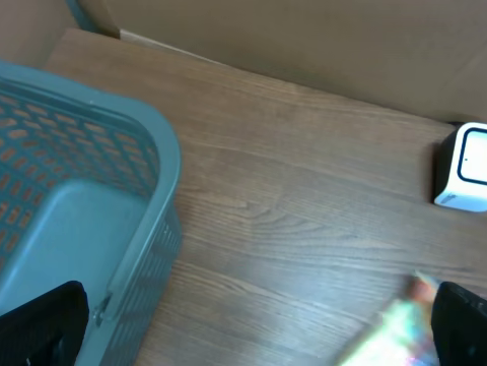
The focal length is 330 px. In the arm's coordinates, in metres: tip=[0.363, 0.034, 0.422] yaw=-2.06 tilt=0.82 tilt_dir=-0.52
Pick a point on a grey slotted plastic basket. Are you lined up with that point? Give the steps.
Grey slotted plastic basket: at (44, 142)
Spot straight below the gripper: (240, 306)
Error right in the image ≈ -0.262 m
Error up in the image ≈ 0.195 m
Image right, in the arm's axes = (cos(yaw), sin(yaw)) = (cos(-2.06), sin(-2.06)) = (-0.470, -0.883)
Image up, in the arm's axes = (-sin(yaw), cos(yaw)) = (0.883, -0.470)
Move = error right × image right + error up × image up = -0.262 × (-0.470, -0.883) + 0.195 × (0.883, -0.470) = (0.295, 0.140) m
Target = tip + move = (0.363, 0.034) + (0.295, 0.140) = (0.658, 0.174) m
Length of the move = √(0.295² + 0.140²) = 0.327 m
Lined up (within 0.02 m)? 0.327 ≥ 0.02, so no
